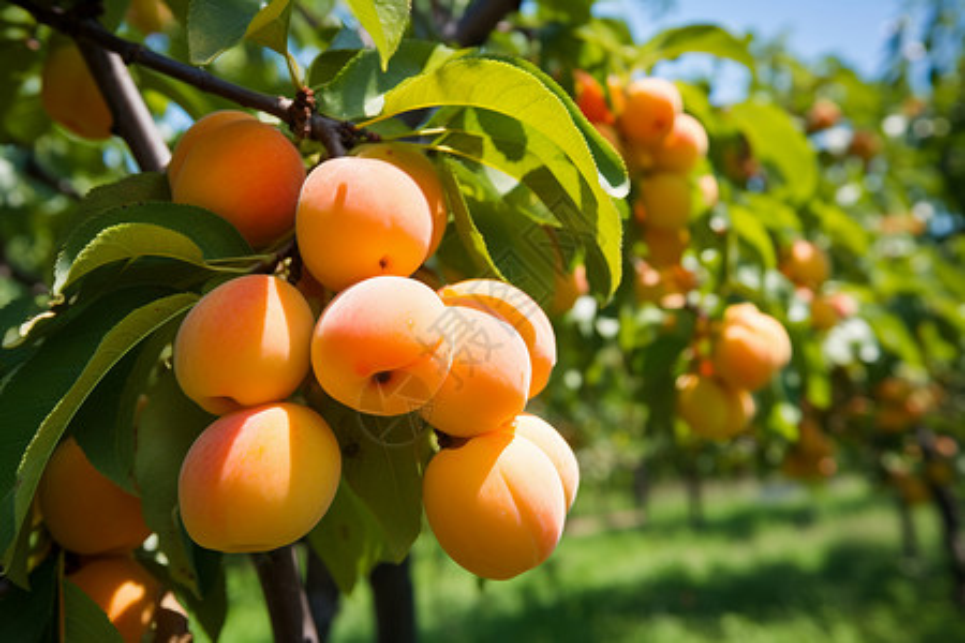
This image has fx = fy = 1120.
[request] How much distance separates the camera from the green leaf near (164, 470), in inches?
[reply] 14.3 in or so.
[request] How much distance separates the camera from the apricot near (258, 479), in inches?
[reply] 12.3 in or so.
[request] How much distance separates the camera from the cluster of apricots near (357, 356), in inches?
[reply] 12.3 in or so.
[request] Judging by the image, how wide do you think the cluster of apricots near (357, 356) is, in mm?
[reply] 109 mm, roughly.
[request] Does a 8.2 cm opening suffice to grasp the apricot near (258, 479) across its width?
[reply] yes
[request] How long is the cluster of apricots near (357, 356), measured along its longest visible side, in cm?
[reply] Looks like 16.1 cm.
